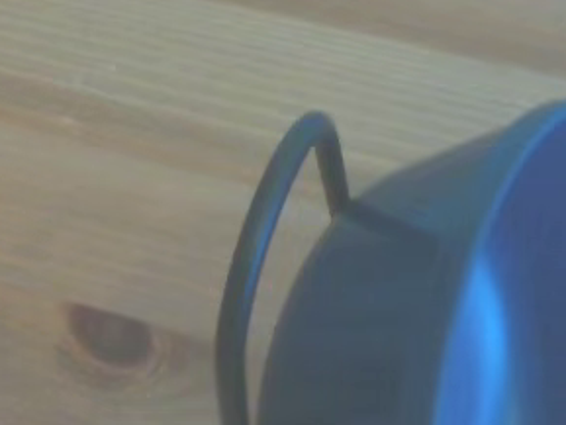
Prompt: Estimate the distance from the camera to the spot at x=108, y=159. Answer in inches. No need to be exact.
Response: 14

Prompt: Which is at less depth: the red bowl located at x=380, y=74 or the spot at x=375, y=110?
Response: no red bowl in view

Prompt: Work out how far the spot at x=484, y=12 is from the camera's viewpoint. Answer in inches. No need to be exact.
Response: 14

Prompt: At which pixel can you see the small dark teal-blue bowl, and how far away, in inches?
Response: x=519, y=394, 12 inches

